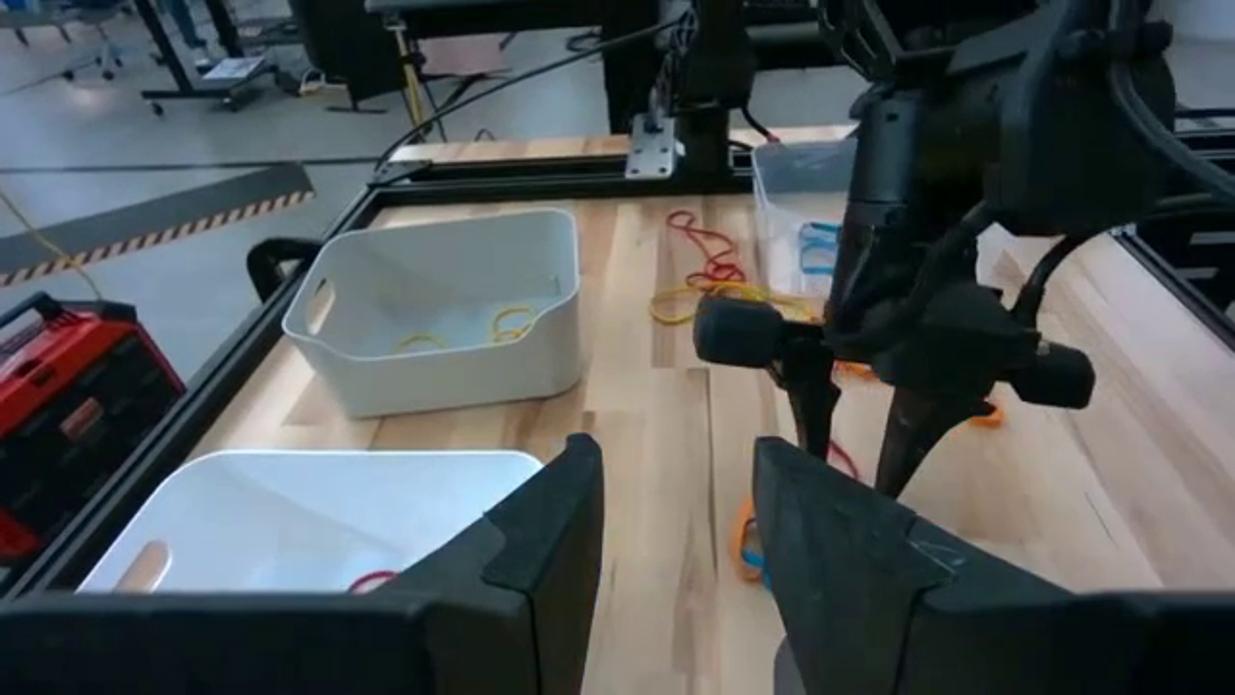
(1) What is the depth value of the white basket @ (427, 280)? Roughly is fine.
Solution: 21 inches.
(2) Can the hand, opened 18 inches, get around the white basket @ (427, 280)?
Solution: Yes.
